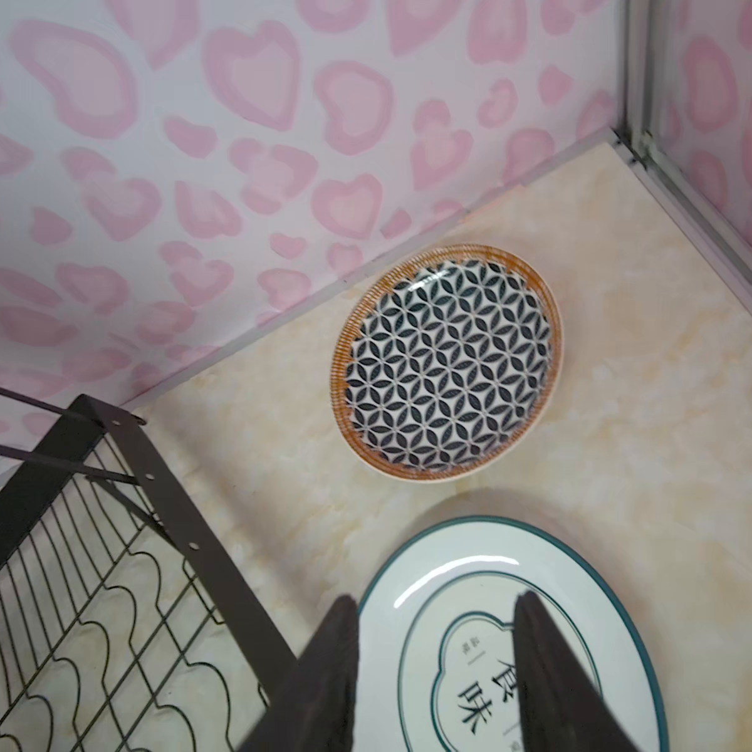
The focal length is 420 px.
how far in front of the tool tip is the teal-lettered plate at <437, 698>, along the approach
Tell me briefly.
=> Roughly 104 mm ahead of the tips.
how much do we translate the arm in the plane normal to the approach direction to target the teal-lettered plate at <437, 698>
Answer in a sentence.
=> I'd say 3 mm to the right and 223 mm down.
